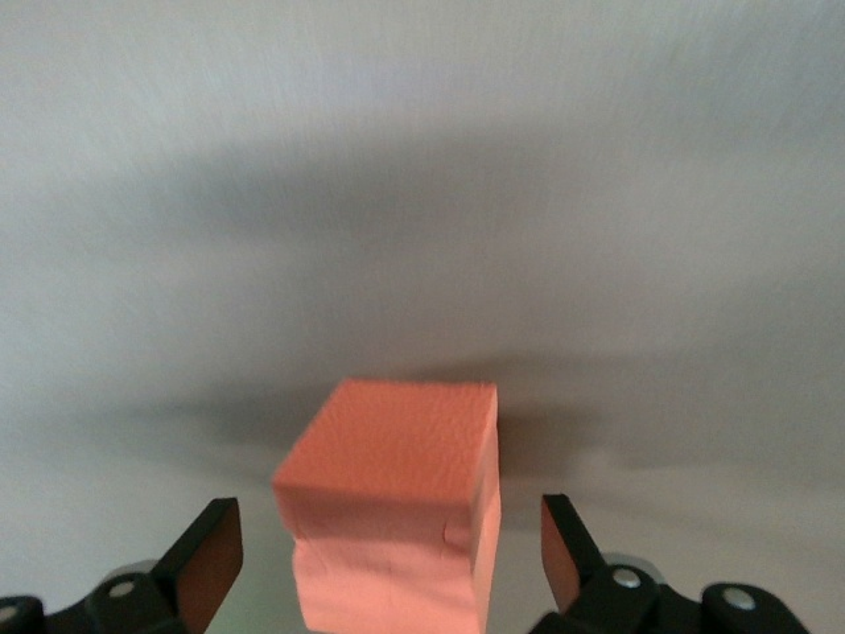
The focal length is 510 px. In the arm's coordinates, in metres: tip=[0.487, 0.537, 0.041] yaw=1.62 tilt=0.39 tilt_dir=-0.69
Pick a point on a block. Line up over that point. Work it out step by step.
Block: pixel (396, 515)
Where the gripper would land: (392, 505)
Gap right in the picture ≈ 0.008 m
Gap up in the picture ≈ 0.014 m
Picture right, in the arm's axes = (cos(yaw), sin(yaw)) = (cos(1.62), sin(1.62)) = (-0.049, 0.999)
Picture up, in the arm's axes = (-sin(yaw), cos(yaw)) = (-0.999, -0.049)
Move = gap right × picture right + gap up × picture up = 0.008 × (-0.049, 0.999) + 0.014 × (-0.999, -0.049) = (-0.014, 0.007) m
Goal = tip + move = (0.487, 0.537) + (-0.014, 0.007) = (0.473, 0.544) m
Distance to move = √((-0.014)² + 0.007²) = 0.016 m
Lined up to begin with (within 0.02 m)? 0.016 < 0.02, so yes
